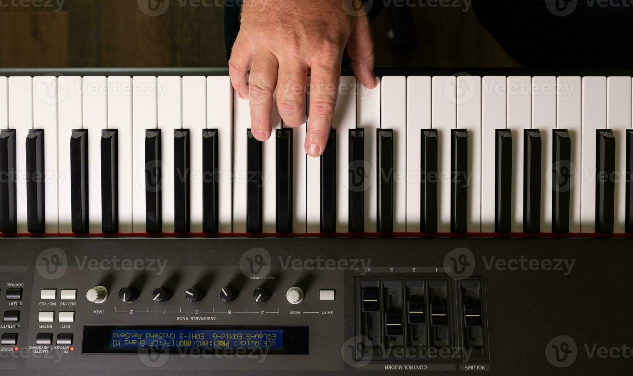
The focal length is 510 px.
Can you tell how far the white piano key at (475, 140) is from the camera?
(A) 47.8 cm (B) 96.6 cm
A
Can you tell how far the black piano key at (356, 181) is from the camera?
(A) 47.0 cm (B) 21.7 cm
A
Can you tell how far the spot at (598, 76) is from the camera?
(A) 116.1 cm (B) 48.3 cm (C) 31.1 cm (D) 74.9 cm
B
Can you tell how far the spot at (86, 131) is from the camera?
(A) 47.8 cm (B) 91.3 cm
A
Can you tell how far the spot at (627, 226) is from the camera?
(A) 47.9 cm (B) 105.7 cm (C) 157.0 cm (D) 71.1 cm
A
Can you tell how far the spot at (562, 5) is from the camera?
(A) 34.6 cm (B) 58.9 cm (C) 20.4 cm
B
